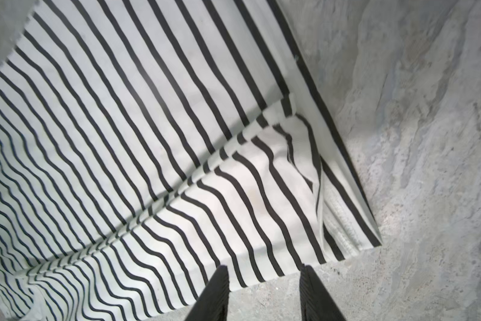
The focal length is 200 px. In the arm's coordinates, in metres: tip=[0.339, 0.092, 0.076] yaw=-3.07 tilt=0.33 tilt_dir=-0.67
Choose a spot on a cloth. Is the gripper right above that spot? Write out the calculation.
Cloth: at (157, 160)
Where the gripper would land: (283, 205)
Offset right in the image: about -0.111 m
Offset up in the image: about 0.029 m
Image right, in the arm's axes = (cos(yaw), sin(yaw)) = (cos(-3.07), sin(-3.07)) = (-0.997, -0.072)
Image up, in the arm's axes = (-sin(yaw), cos(yaw)) = (0.072, -0.997)
Move = offset right * image right + offset up * image up = -0.111 * (-0.997, -0.072) + 0.029 * (0.072, -0.997) = (0.113, -0.021) m
New position = tip + move = (0.339, 0.092) + (0.113, -0.021) = (0.452, 0.071) m
Length of the move = sqrt(0.113^2 + (-0.021)^2) = 0.115 m
Lined up (within 0.02 m)? 0.115 >= 0.02, so no
